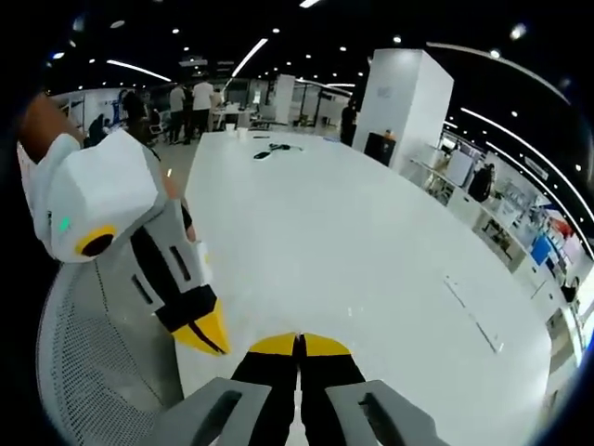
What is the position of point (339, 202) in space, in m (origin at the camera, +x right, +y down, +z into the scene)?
(0.130, -0.112, 0.596)

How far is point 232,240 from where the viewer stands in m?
0.38

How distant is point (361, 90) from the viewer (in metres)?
2.60

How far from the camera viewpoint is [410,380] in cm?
20.1

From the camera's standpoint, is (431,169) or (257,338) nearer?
(257,338)

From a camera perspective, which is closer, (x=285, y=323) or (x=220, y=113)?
(x=285, y=323)

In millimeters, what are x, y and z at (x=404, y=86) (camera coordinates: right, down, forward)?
(1454, -2063, 1766)

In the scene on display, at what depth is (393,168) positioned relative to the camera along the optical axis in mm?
2301

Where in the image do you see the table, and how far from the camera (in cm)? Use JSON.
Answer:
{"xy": [353, 242], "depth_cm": 44.4}

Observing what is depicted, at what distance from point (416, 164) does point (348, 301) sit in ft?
9.47

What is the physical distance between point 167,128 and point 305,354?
542.5cm

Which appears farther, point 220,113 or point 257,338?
point 220,113

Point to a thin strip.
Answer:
(472,311)

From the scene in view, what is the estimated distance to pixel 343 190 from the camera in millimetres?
678

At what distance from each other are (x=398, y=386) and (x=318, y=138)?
169.5 cm

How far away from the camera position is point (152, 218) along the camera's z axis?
10.3cm

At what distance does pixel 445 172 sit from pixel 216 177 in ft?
8.38

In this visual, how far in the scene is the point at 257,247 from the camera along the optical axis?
377 mm

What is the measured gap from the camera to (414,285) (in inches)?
14.27
